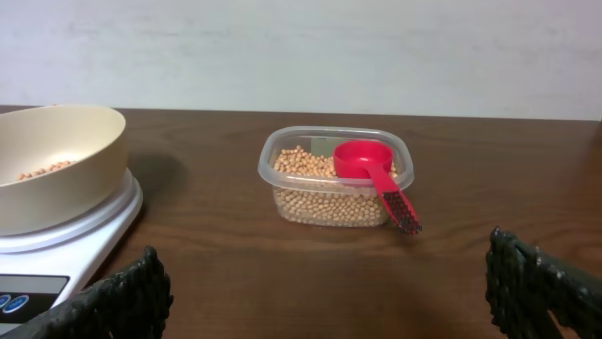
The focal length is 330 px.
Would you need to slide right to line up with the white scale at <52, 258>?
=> Nope
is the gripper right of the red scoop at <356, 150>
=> Nope
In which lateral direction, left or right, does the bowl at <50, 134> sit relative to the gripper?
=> Left
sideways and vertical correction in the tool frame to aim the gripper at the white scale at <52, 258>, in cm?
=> 23.2 centimeters to the left, 12.6 centimeters down
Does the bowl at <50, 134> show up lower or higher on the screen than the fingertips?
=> Higher
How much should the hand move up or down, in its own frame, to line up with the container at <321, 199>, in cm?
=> 10.1 centimeters down
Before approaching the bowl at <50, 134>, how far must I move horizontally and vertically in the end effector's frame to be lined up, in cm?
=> 30.4 centimeters to the left, 5.6 centimeters down
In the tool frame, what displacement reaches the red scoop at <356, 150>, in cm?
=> 4.3 centimeters to the right, 7.6 centimeters down, 27.1 centimeters forward
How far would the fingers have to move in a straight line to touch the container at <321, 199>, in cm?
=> 22.9 centimeters
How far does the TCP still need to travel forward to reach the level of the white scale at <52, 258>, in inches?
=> 5.7 inches
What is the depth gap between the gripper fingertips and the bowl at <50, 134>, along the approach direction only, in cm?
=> 26.8 centimeters
